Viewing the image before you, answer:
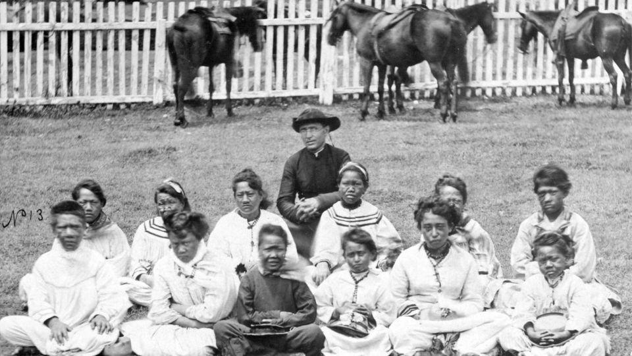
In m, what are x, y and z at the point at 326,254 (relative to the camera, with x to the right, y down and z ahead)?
(0.08, 0.58, 7.32)

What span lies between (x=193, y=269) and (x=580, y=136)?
7.38 meters

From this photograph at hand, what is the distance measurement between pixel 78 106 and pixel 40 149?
100.0 inches

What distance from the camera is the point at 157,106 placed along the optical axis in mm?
14594

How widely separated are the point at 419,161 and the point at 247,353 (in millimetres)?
5740

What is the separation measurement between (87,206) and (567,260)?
3.55 meters

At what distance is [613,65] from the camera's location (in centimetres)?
1436

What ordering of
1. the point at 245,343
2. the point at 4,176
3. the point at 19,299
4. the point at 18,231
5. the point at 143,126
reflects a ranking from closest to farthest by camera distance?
the point at 245,343 < the point at 19,299 < the point at 18,231 < the point at 4,176 < the point at 143,126

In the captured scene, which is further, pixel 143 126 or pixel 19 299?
pixel 143 126

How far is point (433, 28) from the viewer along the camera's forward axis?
13094 millimetres

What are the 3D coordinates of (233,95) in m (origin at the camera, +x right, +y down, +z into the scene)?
(-1.28, -1.27, 14.83)

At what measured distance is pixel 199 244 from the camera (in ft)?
21.1

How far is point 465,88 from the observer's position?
1443 centimetres

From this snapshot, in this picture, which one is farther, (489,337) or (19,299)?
(19,299)

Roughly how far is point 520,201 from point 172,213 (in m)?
4.52

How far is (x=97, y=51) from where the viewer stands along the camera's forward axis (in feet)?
47.5

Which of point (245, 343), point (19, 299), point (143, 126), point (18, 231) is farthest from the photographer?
point (143, 126)

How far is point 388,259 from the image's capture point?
24.1 ft

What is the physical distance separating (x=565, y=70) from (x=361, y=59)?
3.88m

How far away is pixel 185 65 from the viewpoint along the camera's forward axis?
13516 millimetres

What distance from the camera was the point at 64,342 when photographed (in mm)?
6160

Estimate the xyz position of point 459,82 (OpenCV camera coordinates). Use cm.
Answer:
(211, -139, 1398)

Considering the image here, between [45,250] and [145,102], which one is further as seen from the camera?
[145,102]
